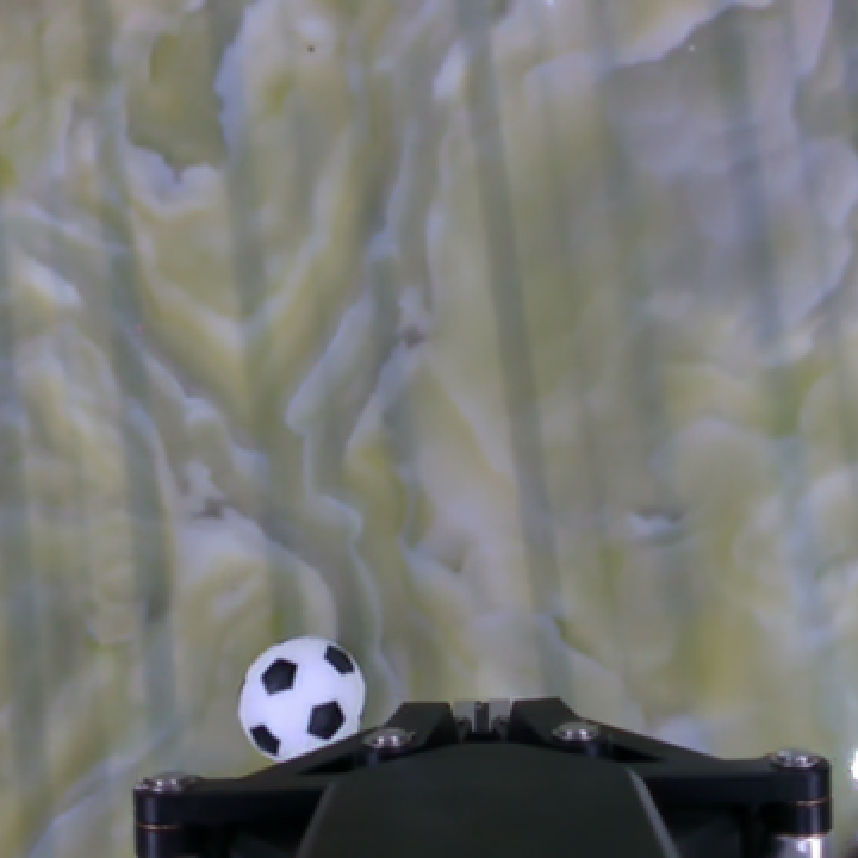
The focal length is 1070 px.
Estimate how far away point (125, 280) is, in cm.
34.0
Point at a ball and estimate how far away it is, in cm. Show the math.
Position in the image: (303, 682)
Edge pixels: (238, 716), (360, 675)
Size in the image = √((360 - 238)² + (716 - 675)²) = 129 px
Actual size ≈ 3.5 cm
Depth = focal length · actual size / size in the image = 1070 · 3.5 / 129 = 29.0 cm
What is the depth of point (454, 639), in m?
0.328
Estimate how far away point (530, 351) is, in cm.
33.7
